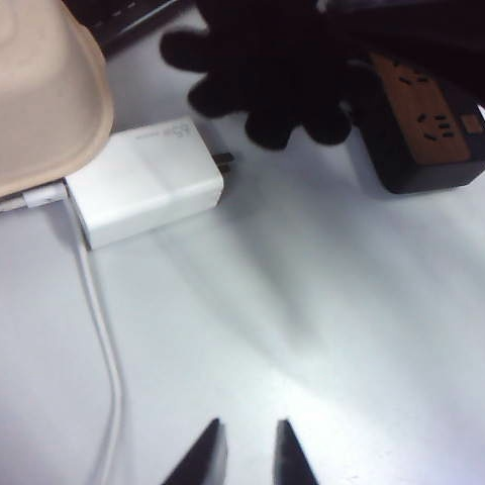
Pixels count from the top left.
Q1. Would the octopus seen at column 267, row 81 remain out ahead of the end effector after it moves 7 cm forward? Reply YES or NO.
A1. YES.

